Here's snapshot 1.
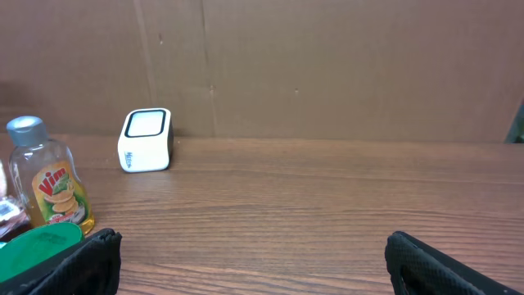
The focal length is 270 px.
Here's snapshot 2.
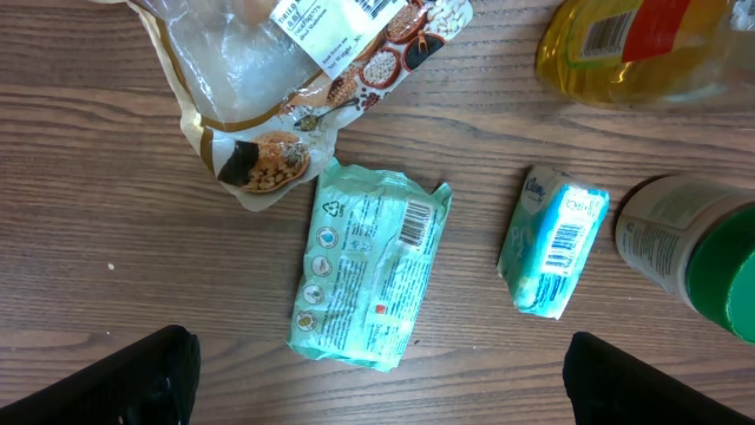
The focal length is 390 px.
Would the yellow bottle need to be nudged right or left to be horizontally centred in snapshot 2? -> left
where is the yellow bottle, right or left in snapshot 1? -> left
